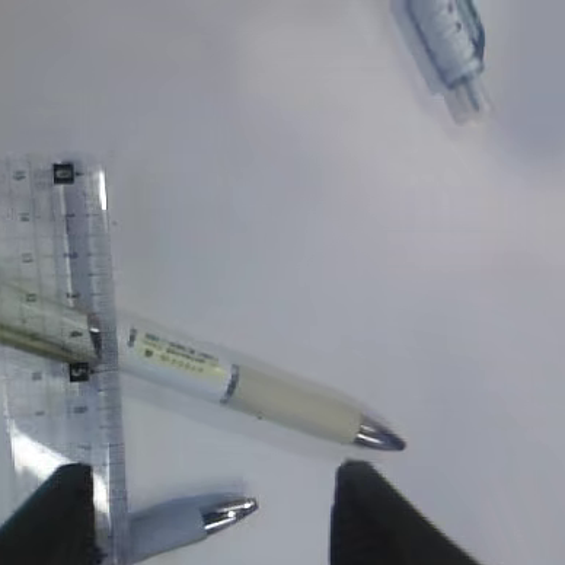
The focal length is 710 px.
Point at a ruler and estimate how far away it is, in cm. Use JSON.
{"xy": [37, 210], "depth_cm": 18.8}
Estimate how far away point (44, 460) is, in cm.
19.7
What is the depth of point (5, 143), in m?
0.185
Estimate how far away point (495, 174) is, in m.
0.204
